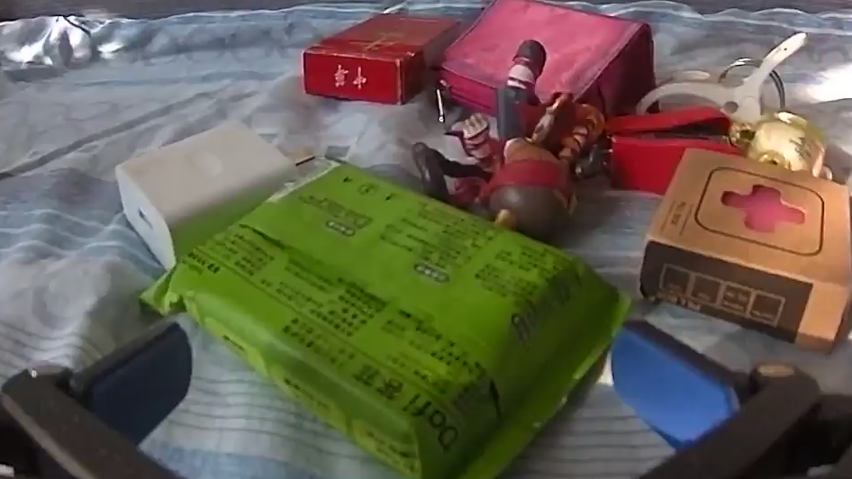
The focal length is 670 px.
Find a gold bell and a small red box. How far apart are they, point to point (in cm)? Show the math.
Gold bell: pixel (782, 138), depth: about 23.6 cm
Small red box: pixel (368, 67), depth: about 32.5 cm
Difference in the image plane: about 17.1 cm
Depth difference = 32.5 - 23.6 = 8.9 cm
Total distance = sqrt(difference in the image plane^2 + depth difference^2) = sqrt(17.1^2 + 8.9^2) = 19.3 cm
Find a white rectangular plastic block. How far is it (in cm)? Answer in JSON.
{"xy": [204, 184], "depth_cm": 22.5}
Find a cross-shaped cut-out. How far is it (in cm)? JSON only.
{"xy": [763, 208], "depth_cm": 19.8}
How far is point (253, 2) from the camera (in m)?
0.439
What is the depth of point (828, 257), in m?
0.173
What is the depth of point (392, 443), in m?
0.146
